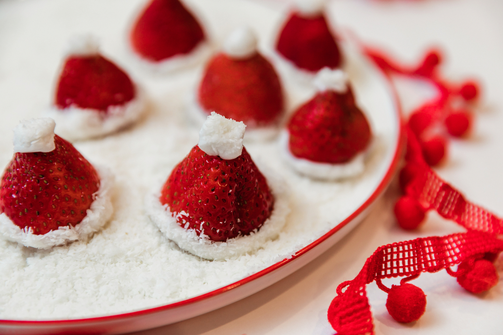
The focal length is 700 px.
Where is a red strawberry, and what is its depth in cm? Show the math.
Pixel: (217, 194)
Edge pixels: (164, 183), (272, 206)
Apparent size = sqrt((272 - 164)**2 + (206 - 183)**2) = 110 px
Physical size ~ 3.5 cm
Distance = focal length * physical size / apparent size = 700 * 3.5 / 110 = 22.3 cm
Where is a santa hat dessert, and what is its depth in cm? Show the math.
Pixel: (219, 196)
Edge pixels: (219, 115), (219, 259)
Apparent size = 259 - 115 = 144 px
Physical size ~ 4.6 cm
Distance = focal length * physical size / apparent size = 700 * 4.6 / 144 = 22.4 cm
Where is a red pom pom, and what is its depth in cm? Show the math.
Pixel: (478, 276)
Edge pixels: (457, 278), (497, 274)
Apparent size = sqrt((497 - 457)**2 + (278 - 274)**2) = 40 px
Physical size ~ 1.3 cm
Distance = focal length * physical size / apparent size = 700 * 1.3 / 40 = 22.8 cm
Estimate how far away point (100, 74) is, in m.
0.27
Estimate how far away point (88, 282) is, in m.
0.22
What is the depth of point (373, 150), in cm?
27.4
